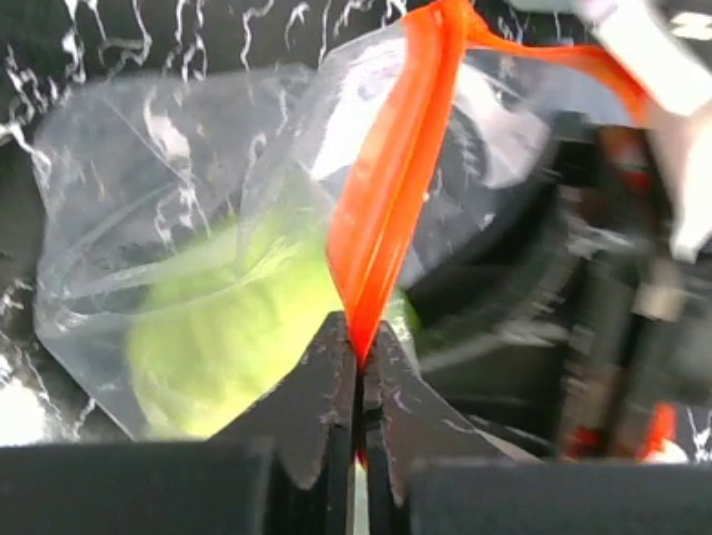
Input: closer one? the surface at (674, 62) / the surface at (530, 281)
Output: surface at (674, 62)
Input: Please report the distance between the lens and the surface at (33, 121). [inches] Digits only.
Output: 11.3
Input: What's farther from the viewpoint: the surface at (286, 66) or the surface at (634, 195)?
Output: surface at (286, 66)
